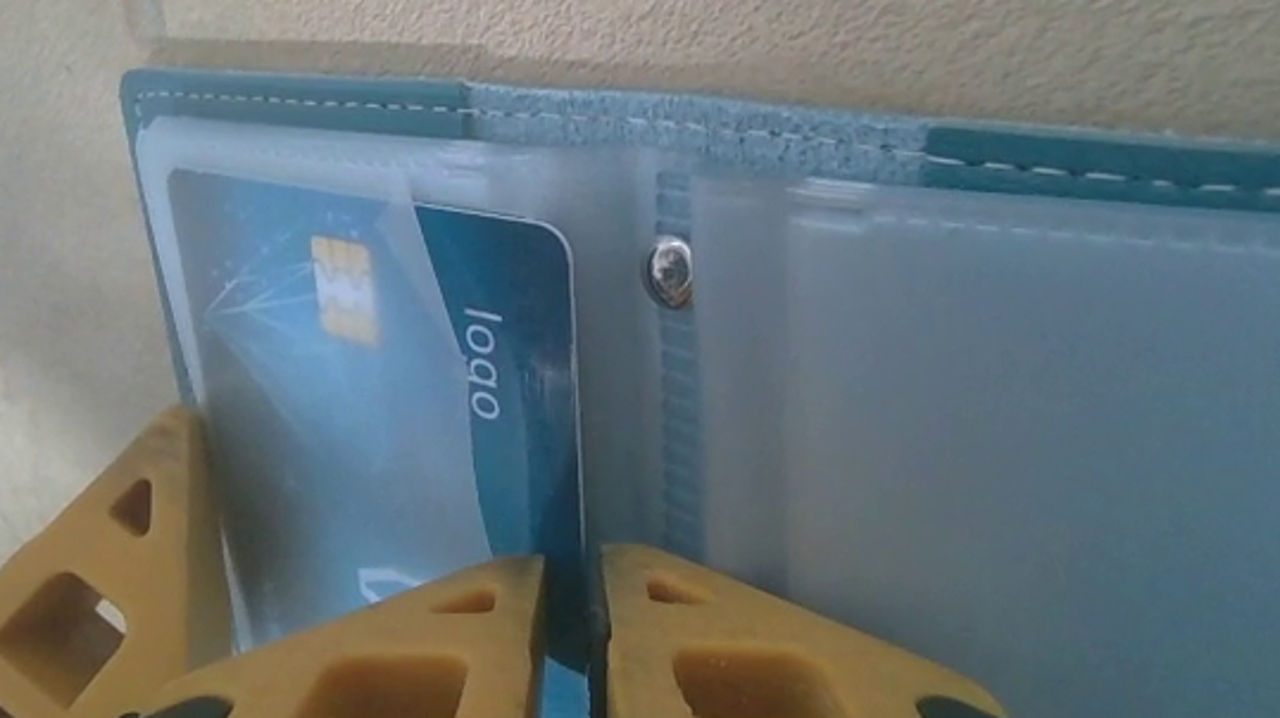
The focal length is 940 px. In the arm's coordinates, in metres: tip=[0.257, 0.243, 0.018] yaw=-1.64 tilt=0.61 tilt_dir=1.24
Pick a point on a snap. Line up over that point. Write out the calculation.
Snap: at (667, 267)
Spot straight below the gripper: (574, 591)
Gap right in the picture: about 0.009 m
Gap up in the picture: about 0.036 m
Picture right, in the arm's axes = (cos(yaw), sin(yaw)) = (cos(-1.64), sin(-1.64)) = (-0.069, -0.998)
Picture up, in the arm's axes = (-sin(yaw), cos(yaw)) = (0.998, -0.069)
Move = gap right * picture right + gap up * picture up = 0.009 * (-0.069, -0.998) + 0.036 * (0.998, -0.069) = (0.035, -0.011) m
New position = tip + move = (0.257, 0.243) + (0.035, -0.011) = (0.292, 0.232) m
Length of the move = sqrt(0.035^2 + (-0.011)^2) = 0.037 m
Lined up already (within 0.02 m)? 0.037 >= 0.02, so no
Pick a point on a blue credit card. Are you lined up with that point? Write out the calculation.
Blue credit card: at (491, 379)
Spot straight below the gripper: (574, 591)
Gap right in the picture: about -0.008 m
Gap up in the picture: about 0.023 m
Picture right, in the arm's axes = (cos(yaw), sin(yaw)) = (cos(-1.64), sin(-1.64)) = (-0.069, -0.998)
Picture up, in the arm's axes = (-sin(yaw), cos(yaw)) = (0.998, -0.069)
Move = gap right * picture right + gap up * picture up = -0.008 * (-0.069, -0.998) + 0.023 * (0.998, -0.069) = (0.024, 0.006) m
New position = tip + move = (0.257, 0.243) + (0.024, 0.006) = (0.281, 0.249) m
Length of the move = sqrt(0.024^2 + 0.006^2) = 0.025 m
Lined up (within 0.02 m)? 0.025 >= 0.02, so no
